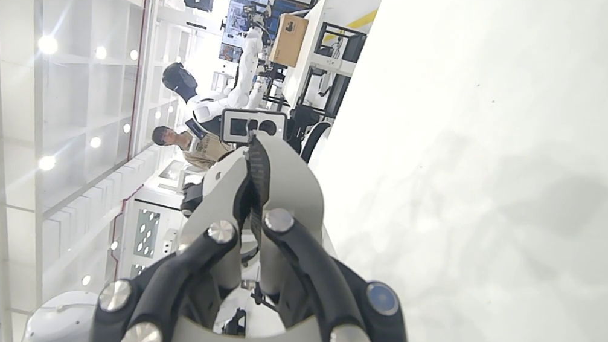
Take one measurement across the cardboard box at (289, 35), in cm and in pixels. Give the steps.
True size ≈ 29.9 cm
Edge pixels: (281, 63), (295, 16)
Apparent size = √((295 - 281)² + (63 - 16)²) = 49 px
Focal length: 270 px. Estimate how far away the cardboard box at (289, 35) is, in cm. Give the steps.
Distance from the camera = focal length × true size / apparent size = 270 × 29.9 / 49 = 164.8 cm
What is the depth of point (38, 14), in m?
3.009
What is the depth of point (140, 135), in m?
5.542
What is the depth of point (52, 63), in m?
3.608
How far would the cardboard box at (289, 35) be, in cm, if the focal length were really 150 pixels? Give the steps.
Distance from the camera = focal length × true size / apparent size = 150 × 29.9 / 49 = 91.5 cm
